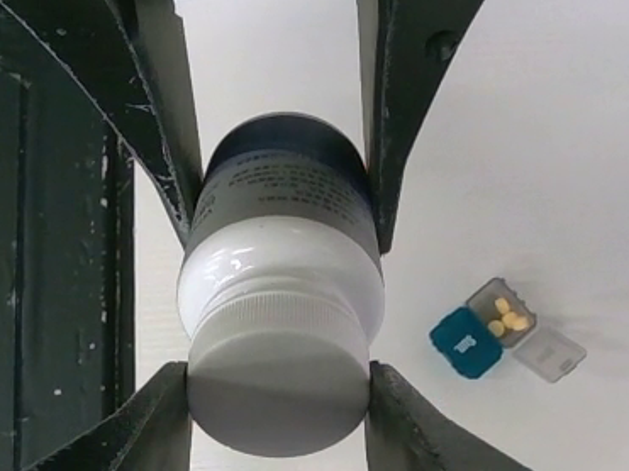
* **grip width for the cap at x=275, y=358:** 37 mm
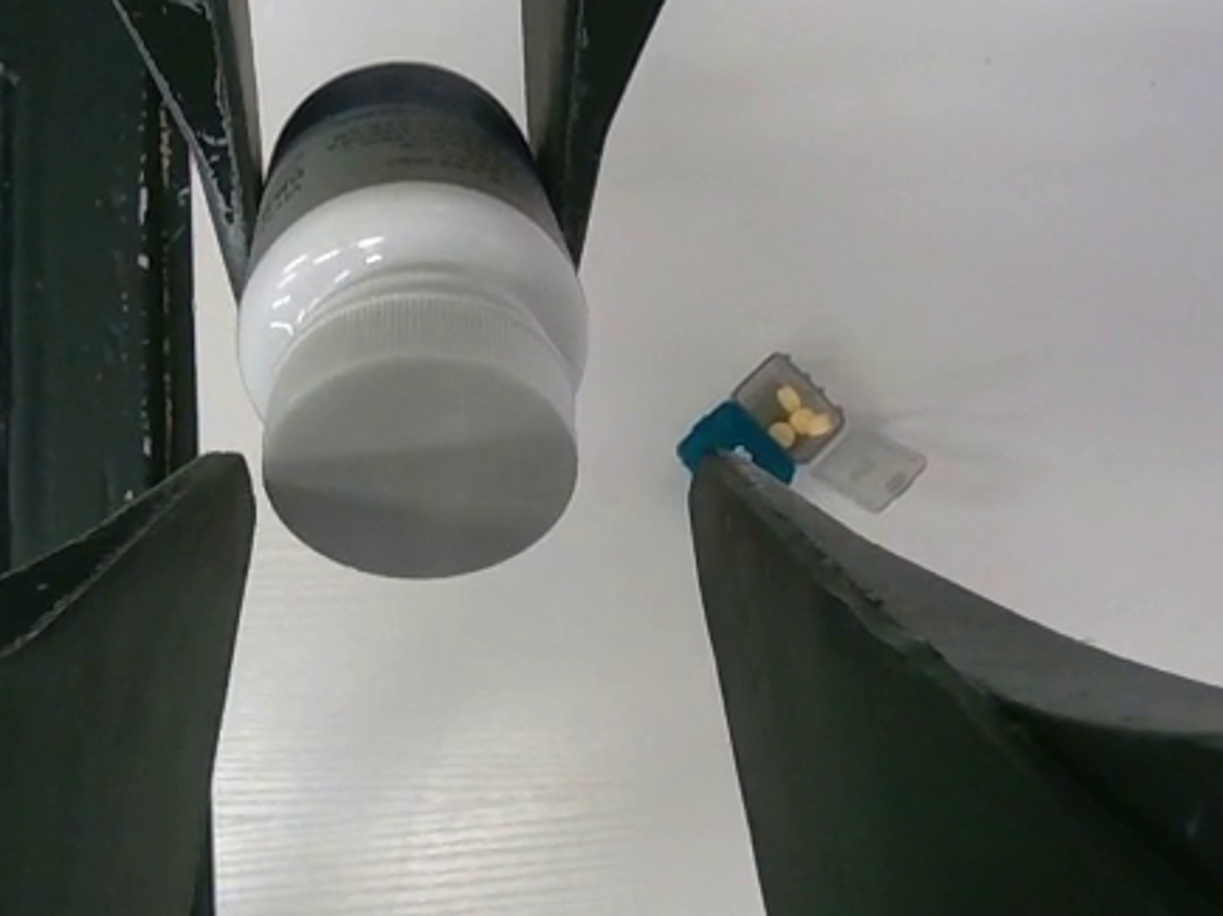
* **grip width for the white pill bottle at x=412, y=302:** 48 mm
